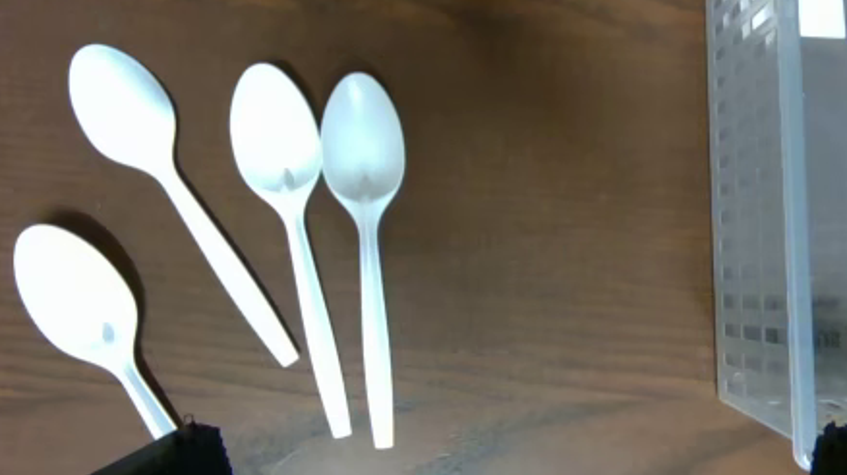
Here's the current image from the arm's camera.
**Question:** If the gripper's fingertips can travel only 200 mm, is the white utensil seen at (118, 99) out of reach? Answer yes or no.
**Answer:** yes

**Question:** Should the gripper translate right or left in the image frame to increase separation from the spoon seen at (76, 296)?
**Answer:** right

**Question:** Would the fingertips go beyond being level with the spoon seen at (76, 296) if the gripper moved 200 mm the way it points? Answer yes or no.
**Answer:** yes

**Question:** In the frame, which way do you look from the white utensil seen at (118, 99) to find the spoon seen at (76, 296): down or up?
**Answer:** down

